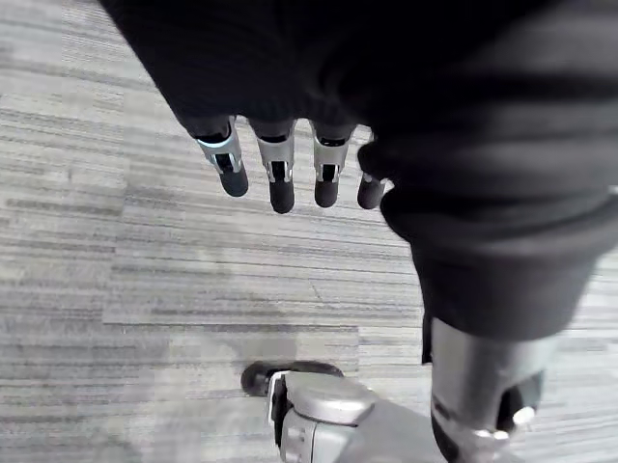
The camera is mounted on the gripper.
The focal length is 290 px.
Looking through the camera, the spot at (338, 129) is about 13.1cm away.
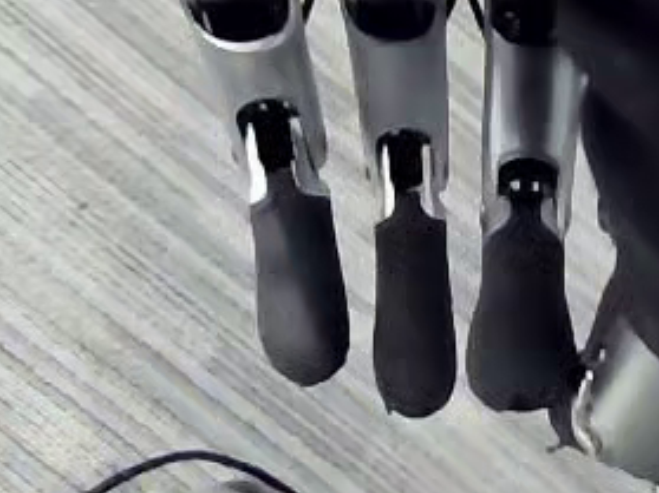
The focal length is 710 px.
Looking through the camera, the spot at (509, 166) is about 13.8cm away.
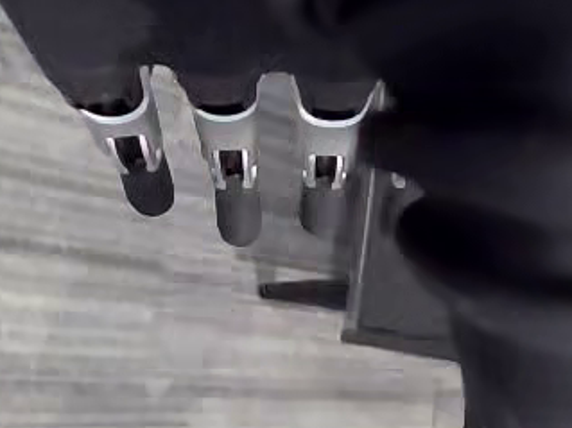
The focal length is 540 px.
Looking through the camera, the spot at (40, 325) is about 54.8cm away.
